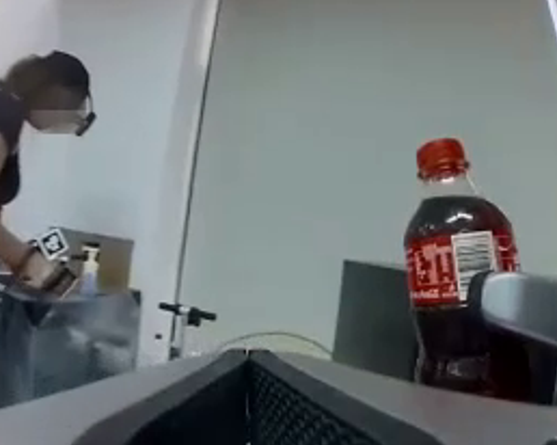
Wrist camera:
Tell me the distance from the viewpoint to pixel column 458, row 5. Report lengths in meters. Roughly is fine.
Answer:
The depth is 1.25 meters.
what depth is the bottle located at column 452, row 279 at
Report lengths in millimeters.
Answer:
Depth: 151 millimeters.
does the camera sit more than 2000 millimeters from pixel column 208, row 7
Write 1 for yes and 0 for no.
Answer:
0
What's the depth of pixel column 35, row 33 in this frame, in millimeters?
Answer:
I'd estimate 1695 millimeters.
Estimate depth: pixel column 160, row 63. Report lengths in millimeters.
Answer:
1386 millimeters from the camera.
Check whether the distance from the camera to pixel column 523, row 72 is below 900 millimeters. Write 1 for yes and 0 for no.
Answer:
0
